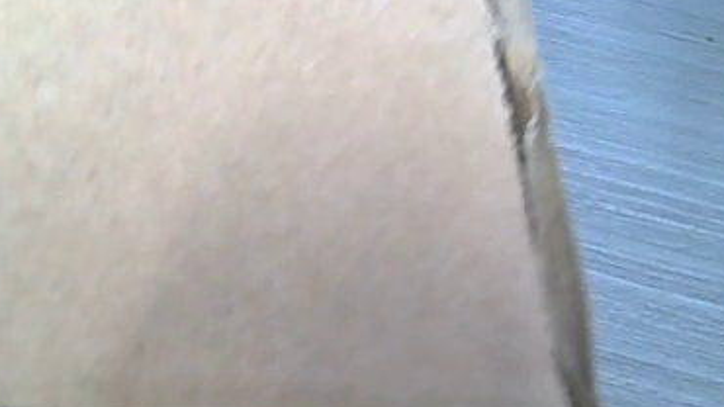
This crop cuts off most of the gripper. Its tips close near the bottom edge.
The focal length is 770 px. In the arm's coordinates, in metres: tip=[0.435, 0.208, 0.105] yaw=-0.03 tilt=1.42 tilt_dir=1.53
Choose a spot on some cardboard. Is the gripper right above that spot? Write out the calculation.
Cardboard: at (94, 161)
Spot straight below the gripper: (333, 398)
Error right in the image: about -0.028 m
Error up in the image: about -0.016 m (measured parallel to the ground, though from here the point appears above the landing spot)
Image right, in the arm's axes = (cos(yaw), sin(yaw)) = (cos(-0.03), sin(-0.03)) = (1.000, -0.030)
Image up, in the arm's axes = (-sin(yaw), cos(yaw)) = (0.030, 1.000)
Move = error right * image right + error up * image up = -0.028 * (1.000, -0.030) + (-0.016) * (0.030, 1.000) = (-0.028, -0.015) m
New position = tip + move = (0.435, 0.208) + (-0.028, -0.015) = (0.407, 0.193) m
Length of the move = sqrt((-0.028)^2 + (-0.015)^2) = 0.032 m
Lined up (within 0.02 m)? 0.032 >= 0.02, so no
